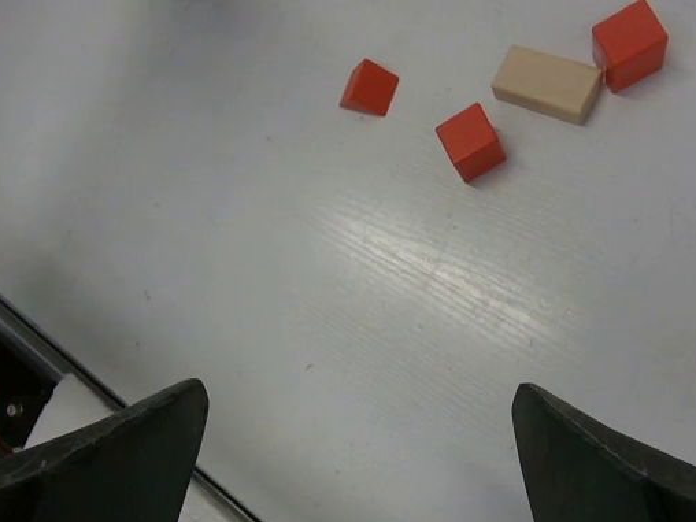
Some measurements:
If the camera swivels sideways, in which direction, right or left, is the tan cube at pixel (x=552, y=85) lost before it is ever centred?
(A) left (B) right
A
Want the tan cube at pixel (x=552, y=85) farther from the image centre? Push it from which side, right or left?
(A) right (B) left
B
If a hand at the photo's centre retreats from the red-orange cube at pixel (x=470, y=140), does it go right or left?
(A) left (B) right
A
